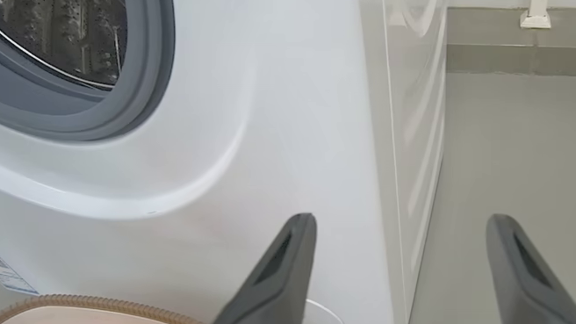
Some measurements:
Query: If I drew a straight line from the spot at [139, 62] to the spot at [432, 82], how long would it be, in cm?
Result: 36.7 centimetres
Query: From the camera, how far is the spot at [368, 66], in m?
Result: 0.272 metres
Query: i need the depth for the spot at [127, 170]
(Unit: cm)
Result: 45.4 centimetres
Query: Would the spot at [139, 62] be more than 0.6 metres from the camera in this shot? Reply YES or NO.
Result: NO
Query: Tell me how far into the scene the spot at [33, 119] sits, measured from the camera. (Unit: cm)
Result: 45.9 centimetres
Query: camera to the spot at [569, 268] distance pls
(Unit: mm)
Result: 550 millimetres
